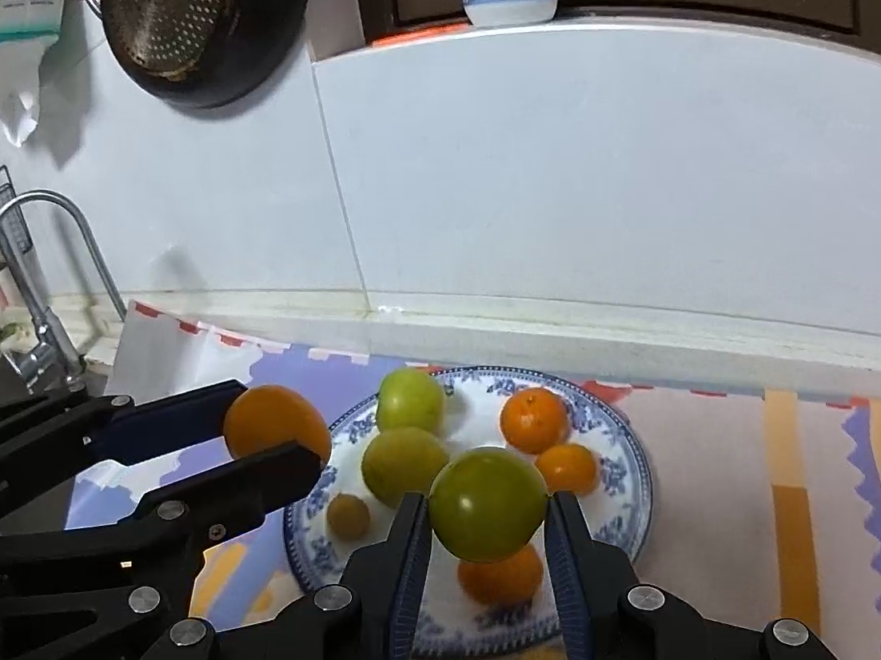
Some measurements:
Query: If you measured straight from the blue-and-white patterned plate at x=456, y=628 to the green fruit at x=487, y=506 with a ruler, what would you get? (Unit: m) Round it.
Result: The 3D distance between the blue-and-white patterned plate at x=456, y=628 and the green fruit at x=487, y=506 comes to 0.14 m.
Query: How far into the scene is the green fruit at x=487, y=506, counting from the camera? (Unit: m) Round it.
Result: In this image, the depth of the green fruit at x=487, y=506 is roughly 0.11 m.
Query: what is distance of the blue-and-white patterned plate to the camera
(Unit: m) Round it.
Result: The blue-and-white patterned plate lies at roughly 0.21 m from the camera.
